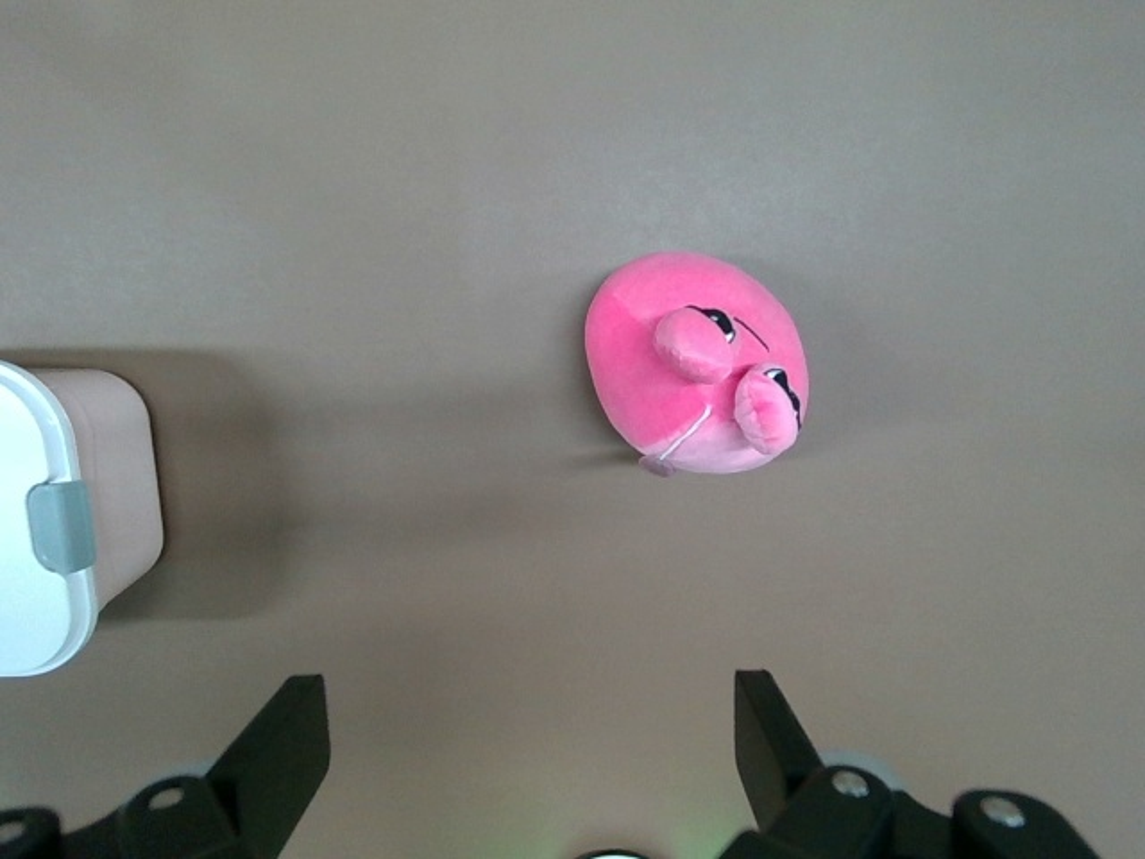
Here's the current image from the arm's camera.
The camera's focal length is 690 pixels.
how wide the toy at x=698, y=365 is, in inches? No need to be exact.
approx. 6 inches

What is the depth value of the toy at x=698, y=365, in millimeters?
approx. 412 millimeters

